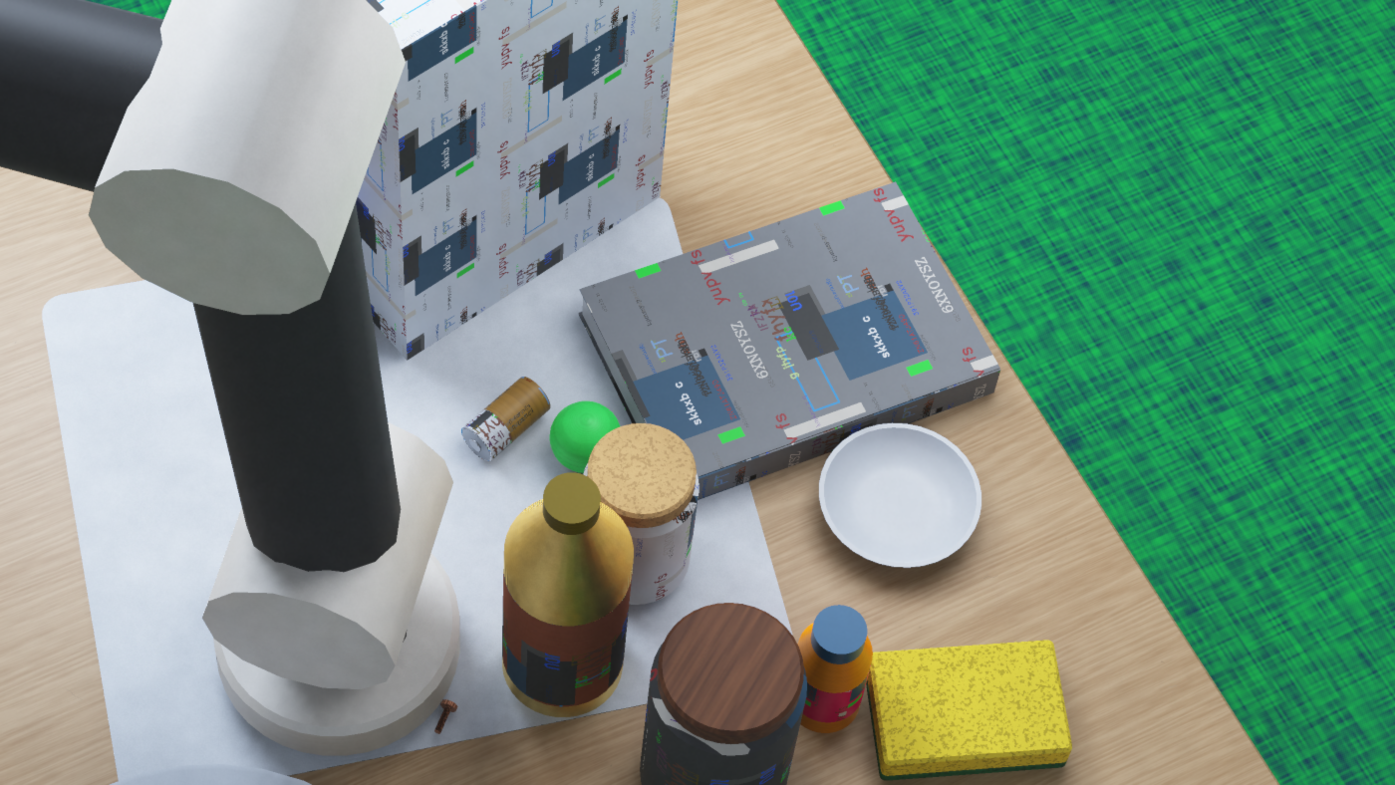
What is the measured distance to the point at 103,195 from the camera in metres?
1.27

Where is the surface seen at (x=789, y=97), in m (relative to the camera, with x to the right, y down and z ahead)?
(0.059, -0.190, 1.960)

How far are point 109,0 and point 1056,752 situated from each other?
1.58 metres

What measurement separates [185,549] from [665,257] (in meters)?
0.35

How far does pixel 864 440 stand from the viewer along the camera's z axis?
1816 mm

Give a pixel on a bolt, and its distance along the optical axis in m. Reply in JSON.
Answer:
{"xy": [445, 713], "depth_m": 1.720}

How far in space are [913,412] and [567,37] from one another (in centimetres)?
32.6

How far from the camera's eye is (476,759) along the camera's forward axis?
1715 millimetres

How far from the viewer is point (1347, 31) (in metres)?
3.04

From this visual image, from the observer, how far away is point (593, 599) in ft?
5.28

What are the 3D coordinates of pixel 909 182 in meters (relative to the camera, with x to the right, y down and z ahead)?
(0.203, -0.201, 2.917)

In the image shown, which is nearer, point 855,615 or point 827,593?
point 855,615

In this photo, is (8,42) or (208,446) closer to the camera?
(8,42)

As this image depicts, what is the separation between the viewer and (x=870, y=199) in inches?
74.36

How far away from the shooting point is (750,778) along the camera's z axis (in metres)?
1.62

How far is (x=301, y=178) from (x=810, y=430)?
1.969ft

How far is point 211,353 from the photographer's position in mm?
1419

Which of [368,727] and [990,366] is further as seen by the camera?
[990,366]

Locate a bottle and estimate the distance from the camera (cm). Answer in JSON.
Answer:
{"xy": [834, 667], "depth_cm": 167.4}
